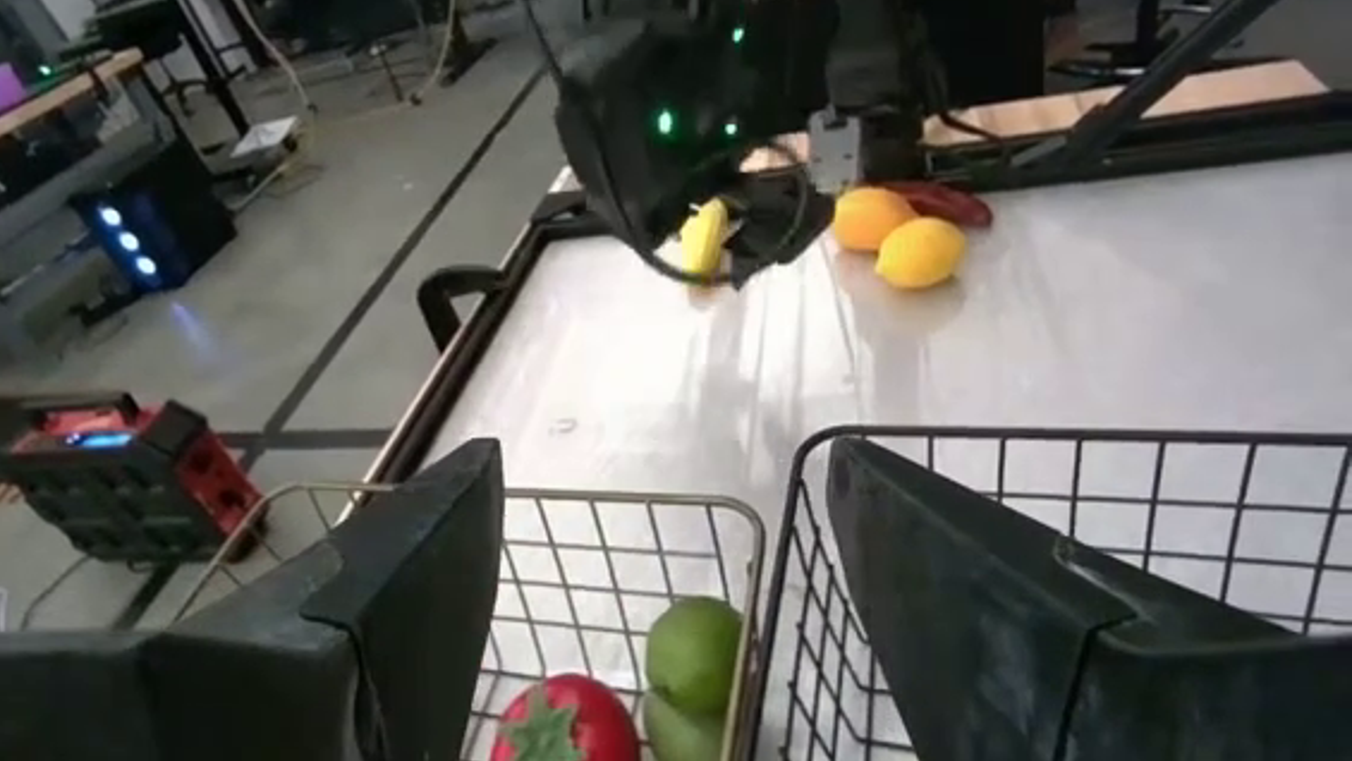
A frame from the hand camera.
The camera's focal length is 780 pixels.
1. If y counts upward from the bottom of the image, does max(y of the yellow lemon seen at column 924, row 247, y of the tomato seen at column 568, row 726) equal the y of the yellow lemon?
yes
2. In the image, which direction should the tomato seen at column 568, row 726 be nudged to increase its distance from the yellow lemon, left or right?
left
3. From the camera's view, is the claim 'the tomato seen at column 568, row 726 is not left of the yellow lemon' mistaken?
yes
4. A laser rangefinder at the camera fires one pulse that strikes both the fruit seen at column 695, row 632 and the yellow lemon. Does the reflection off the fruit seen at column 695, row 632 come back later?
no
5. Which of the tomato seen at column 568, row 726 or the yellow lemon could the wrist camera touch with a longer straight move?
the yellow lemon
